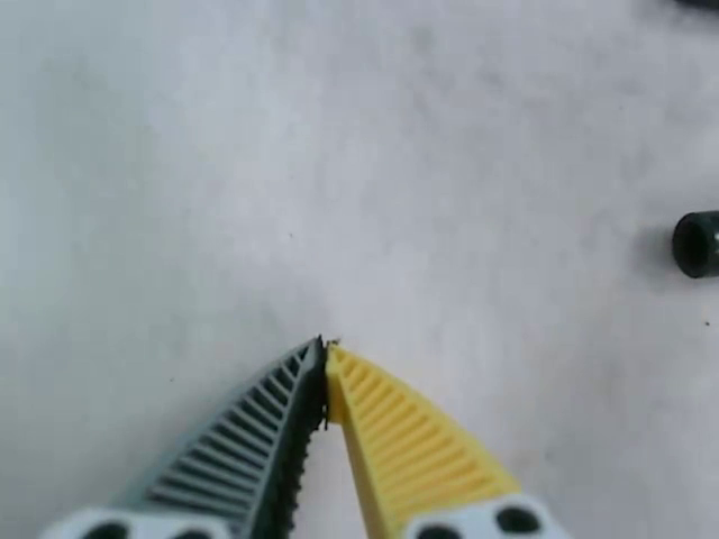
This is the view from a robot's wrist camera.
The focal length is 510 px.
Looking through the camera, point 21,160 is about 6.9 inches away.
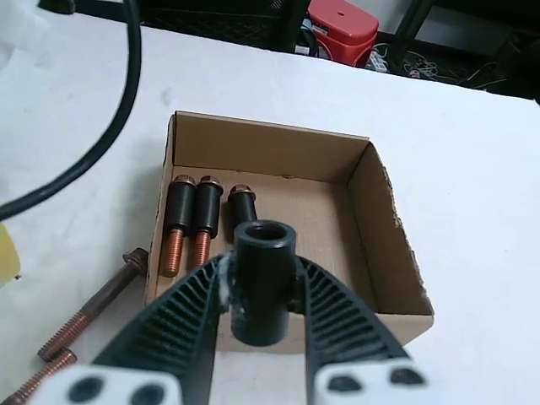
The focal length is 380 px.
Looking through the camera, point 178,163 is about 12.0 inches away.
